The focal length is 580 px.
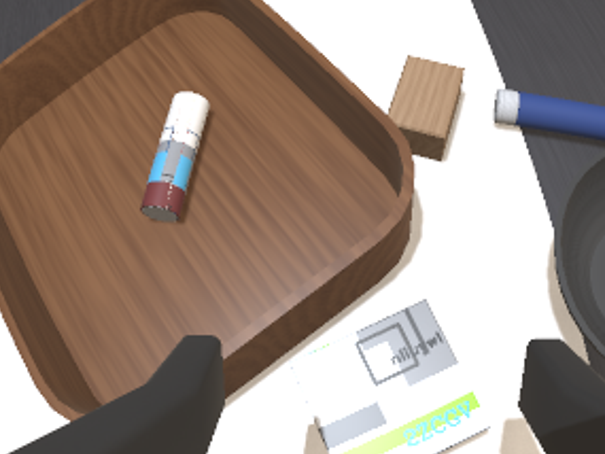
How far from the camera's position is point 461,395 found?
232 mm

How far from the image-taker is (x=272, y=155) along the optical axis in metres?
0.31

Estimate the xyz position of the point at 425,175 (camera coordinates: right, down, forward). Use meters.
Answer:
(0.064, -0.027, 0.298)

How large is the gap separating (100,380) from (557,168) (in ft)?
0.86

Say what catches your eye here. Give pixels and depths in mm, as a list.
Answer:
- marker (576, 119): 281 mm
- bin (245, 202): 303 mm
- battery (175, 158): 297 mm
- box (389, 397): 236 mm
- block (425, 105): 285 mm

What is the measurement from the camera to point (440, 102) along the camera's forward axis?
11.22 inches

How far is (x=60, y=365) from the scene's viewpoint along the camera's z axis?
25.9cm

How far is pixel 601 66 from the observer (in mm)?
313

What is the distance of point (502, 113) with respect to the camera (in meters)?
0.29

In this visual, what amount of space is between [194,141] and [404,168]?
12.0 centimetres

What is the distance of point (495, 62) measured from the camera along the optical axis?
321mm

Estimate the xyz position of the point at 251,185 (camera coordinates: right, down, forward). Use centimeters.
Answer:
(-2.7, -2.2, 30.7)

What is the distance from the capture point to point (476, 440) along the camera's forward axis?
0.24m
